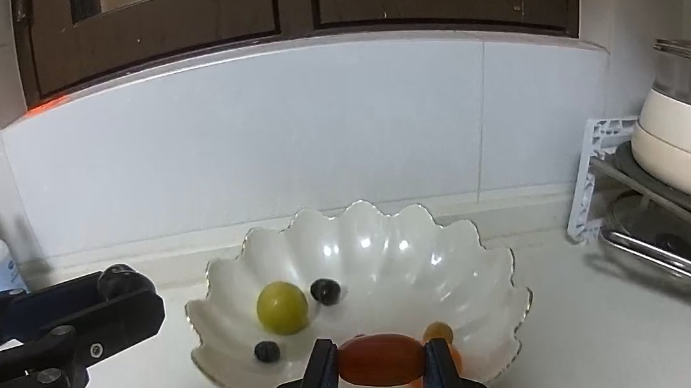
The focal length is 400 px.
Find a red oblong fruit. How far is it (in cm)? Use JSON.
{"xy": [386, 359], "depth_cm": 11.9}
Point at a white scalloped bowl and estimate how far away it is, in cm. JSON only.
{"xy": [407, 272], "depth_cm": 41.5}
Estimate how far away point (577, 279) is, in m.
0.42
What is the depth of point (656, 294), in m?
0.38
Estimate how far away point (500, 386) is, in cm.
30.4
